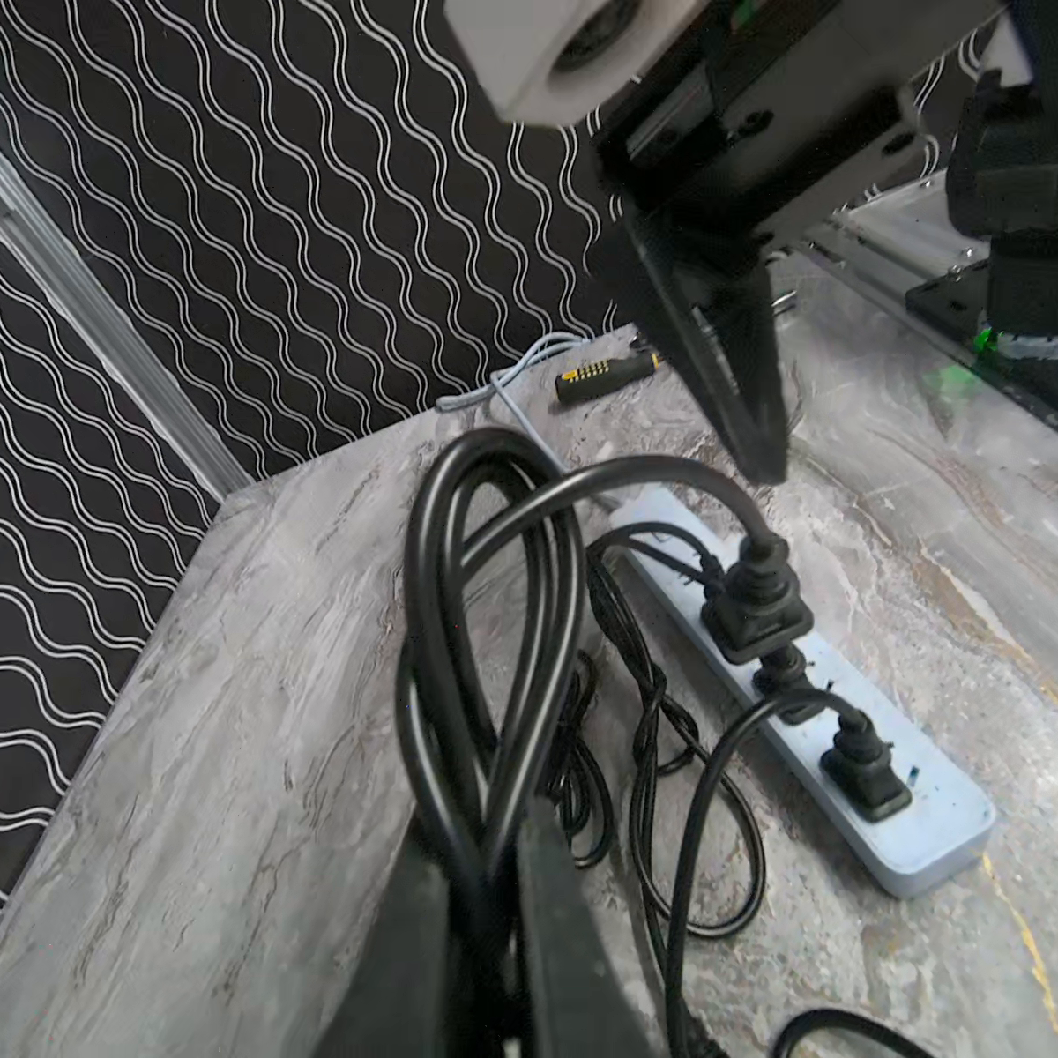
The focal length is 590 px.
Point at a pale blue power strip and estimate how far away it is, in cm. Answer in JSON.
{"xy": [924, 843], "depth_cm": 20.6}
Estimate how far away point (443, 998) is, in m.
0.064
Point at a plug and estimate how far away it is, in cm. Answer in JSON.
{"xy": [860, 758], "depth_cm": 21.0}
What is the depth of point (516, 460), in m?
0.107
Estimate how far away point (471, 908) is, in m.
0.075
